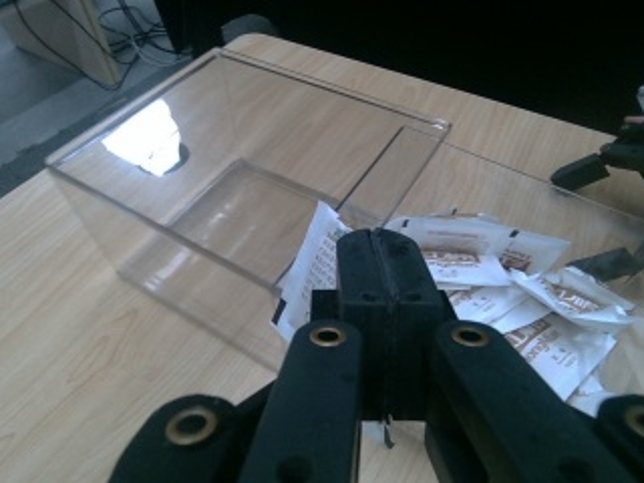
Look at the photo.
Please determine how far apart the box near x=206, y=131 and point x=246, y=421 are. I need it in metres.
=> 0.327 m
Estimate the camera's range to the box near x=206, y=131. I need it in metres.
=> 0.357 m
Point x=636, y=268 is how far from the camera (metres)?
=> 0.255 m
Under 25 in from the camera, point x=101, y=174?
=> Yes
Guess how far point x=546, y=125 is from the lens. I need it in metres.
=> 0.445 m
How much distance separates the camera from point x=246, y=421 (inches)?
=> 2.5 in
